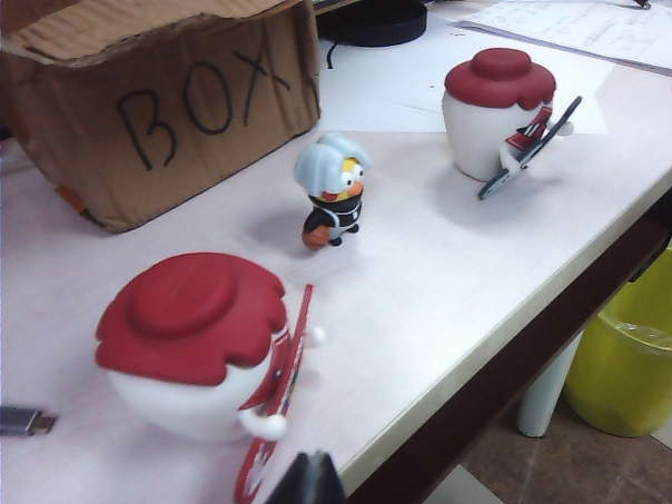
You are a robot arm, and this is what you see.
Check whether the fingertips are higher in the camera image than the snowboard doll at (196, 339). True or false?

False

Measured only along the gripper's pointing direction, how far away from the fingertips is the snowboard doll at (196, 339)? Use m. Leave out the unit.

0.065

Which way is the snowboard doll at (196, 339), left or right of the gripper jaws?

left

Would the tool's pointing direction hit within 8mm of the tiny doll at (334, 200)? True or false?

False

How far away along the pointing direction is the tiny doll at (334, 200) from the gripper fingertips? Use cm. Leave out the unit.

18.2

